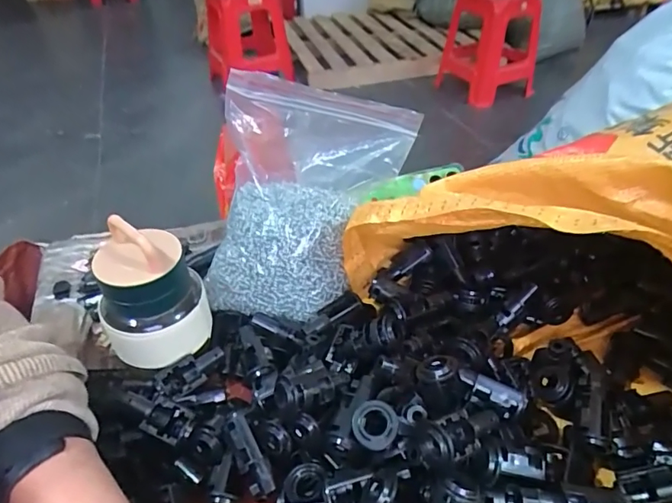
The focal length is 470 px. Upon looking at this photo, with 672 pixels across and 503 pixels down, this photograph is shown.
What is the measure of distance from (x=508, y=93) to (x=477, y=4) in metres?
0.49

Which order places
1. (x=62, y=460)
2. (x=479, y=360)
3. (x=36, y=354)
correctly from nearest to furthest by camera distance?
(x=62, y=460)
(x=36, y=354)
(x=479, y=360)

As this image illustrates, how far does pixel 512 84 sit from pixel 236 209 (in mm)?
2250

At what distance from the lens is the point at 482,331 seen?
34.2 cm

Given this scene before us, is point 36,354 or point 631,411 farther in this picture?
point 631,411

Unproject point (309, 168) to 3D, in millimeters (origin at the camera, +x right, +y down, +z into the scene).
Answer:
(-24, -75, 423)

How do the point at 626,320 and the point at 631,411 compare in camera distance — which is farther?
the point at 626,320

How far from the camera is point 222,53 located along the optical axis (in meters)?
2.61

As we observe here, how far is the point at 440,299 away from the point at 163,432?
225 millimetres

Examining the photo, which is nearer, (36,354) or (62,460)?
(62,460)

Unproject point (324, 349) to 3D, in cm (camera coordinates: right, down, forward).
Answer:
(-0.9, 7.6, 36.2)

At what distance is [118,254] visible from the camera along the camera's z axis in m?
0.34

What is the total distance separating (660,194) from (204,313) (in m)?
0.32

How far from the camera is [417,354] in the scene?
0.33 meters

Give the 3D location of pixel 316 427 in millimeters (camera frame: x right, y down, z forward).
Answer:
(-13, 114, 303)

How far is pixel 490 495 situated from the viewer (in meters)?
0.26

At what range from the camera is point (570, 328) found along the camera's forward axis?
42.3cm

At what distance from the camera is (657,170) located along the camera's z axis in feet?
0.82

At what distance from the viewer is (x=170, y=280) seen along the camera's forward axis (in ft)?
1.11

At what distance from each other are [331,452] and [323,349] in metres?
0.08

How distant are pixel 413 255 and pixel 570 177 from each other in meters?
0.15

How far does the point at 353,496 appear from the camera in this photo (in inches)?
11.39

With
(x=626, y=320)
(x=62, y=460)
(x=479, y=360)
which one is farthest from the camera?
(x=626, y=320)
